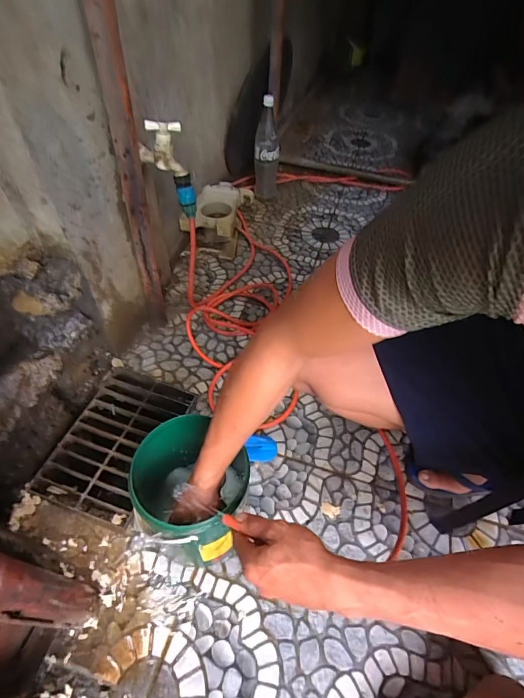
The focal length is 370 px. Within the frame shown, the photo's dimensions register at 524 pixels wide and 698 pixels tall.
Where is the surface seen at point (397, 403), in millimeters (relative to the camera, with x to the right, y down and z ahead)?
(189, 76, 509)

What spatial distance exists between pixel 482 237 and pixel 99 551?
696 millimetres

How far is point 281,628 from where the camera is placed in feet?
1.795

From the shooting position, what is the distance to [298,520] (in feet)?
2.147

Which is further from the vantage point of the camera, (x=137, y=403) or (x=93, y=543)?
(x=137, y=403)

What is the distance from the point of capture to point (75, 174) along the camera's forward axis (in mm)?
620

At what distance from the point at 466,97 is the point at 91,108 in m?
1.241

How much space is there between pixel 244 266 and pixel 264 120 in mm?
461

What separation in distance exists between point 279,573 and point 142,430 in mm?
489

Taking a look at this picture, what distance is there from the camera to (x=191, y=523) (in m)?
0.458

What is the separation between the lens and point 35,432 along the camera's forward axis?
70.0 cm

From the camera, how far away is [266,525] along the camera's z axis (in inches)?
15.55

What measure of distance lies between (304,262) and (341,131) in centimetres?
109.3

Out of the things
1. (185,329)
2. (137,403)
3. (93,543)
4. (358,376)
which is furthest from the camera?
(185,329)

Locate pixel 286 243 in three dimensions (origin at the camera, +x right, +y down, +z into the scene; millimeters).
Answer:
(82, -346, 1205)

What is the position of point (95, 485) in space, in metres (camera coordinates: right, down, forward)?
(-0.314, 0.257, 0.689)

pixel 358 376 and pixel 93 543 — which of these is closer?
pixel 358 376

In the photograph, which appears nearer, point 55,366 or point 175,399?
point 55,366

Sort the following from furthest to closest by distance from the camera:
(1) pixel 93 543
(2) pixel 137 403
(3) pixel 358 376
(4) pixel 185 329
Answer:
(4) pixel 185 329 → (2) pixel 137 403 → (1) pixel 93 543 → (3) pixel 358 376

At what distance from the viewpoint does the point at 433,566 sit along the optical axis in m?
0.331

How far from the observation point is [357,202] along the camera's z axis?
1380 mm

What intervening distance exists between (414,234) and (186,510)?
41.9 centimetres

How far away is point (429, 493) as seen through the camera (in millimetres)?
689
